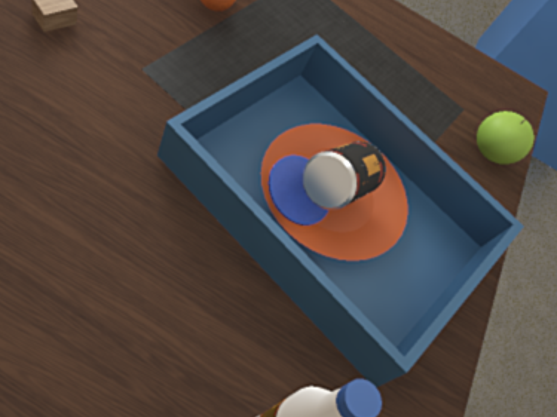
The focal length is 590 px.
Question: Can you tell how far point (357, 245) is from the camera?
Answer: 79.0 cm

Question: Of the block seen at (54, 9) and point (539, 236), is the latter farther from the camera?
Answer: yes

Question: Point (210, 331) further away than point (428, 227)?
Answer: no

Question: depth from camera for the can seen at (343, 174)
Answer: 72.2 cm

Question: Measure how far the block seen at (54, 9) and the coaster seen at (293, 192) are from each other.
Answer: 41.7 cm

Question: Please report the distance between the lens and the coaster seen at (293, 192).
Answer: 78.1 cm

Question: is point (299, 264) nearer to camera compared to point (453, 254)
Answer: yes

